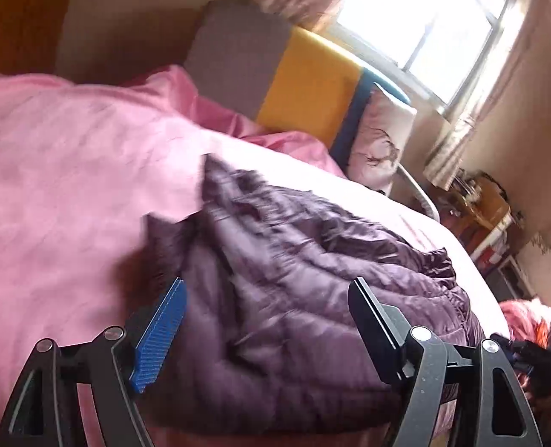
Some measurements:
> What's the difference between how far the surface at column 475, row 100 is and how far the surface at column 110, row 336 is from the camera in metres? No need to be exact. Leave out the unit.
1.32
